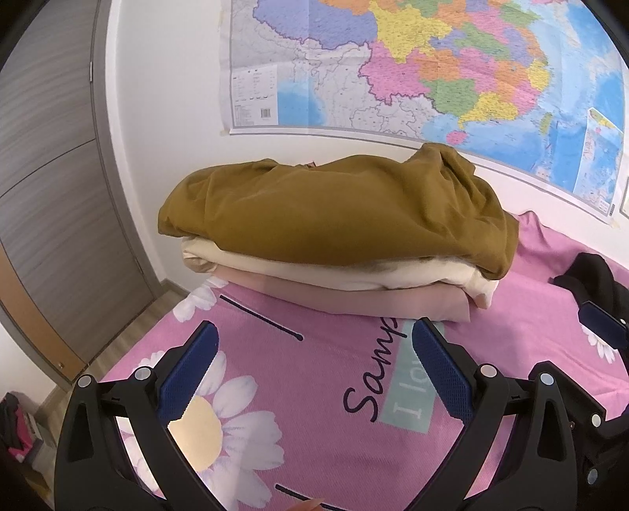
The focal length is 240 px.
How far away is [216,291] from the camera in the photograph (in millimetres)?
286

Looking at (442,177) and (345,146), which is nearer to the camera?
(442,177)

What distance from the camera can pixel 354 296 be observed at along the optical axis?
254mm

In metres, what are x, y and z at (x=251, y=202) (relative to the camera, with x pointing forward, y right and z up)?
(0.235, -0.065, 0.057)

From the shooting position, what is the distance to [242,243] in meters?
0.244

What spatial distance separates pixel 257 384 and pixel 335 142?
1.361 ft

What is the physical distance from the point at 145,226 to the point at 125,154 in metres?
0.373

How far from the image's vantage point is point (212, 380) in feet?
0.639

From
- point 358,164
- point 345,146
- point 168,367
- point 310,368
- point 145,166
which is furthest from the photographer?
point 145,166

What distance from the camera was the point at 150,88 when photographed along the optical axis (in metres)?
0.514

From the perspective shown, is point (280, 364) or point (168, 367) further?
point (280, 364)

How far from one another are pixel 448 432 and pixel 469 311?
16.3 centimetres

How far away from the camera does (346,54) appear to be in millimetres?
316

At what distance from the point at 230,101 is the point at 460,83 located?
0.480 m

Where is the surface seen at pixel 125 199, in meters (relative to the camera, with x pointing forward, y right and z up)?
(0.826, -0.862, 0.271)

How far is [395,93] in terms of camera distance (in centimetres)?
32.7

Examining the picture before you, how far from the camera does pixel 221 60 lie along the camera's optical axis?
0.398m

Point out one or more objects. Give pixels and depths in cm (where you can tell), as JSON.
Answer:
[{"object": "pink daisy-print bedspread", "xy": [322, 432], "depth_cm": 16.1}, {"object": "large colourful paper map", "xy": [452, 67]}]
